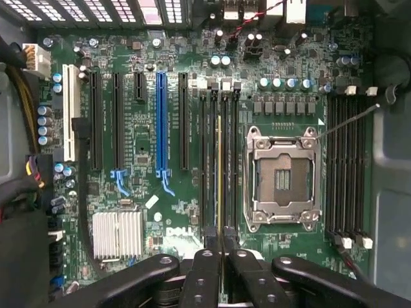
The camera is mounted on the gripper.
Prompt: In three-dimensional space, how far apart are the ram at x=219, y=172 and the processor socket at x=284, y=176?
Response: Best guess: 2.5 inches.

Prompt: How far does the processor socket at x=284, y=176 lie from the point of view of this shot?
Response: Somewhere near 9.7 inches.

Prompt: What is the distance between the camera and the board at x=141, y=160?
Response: Looks like 9.5 inches.

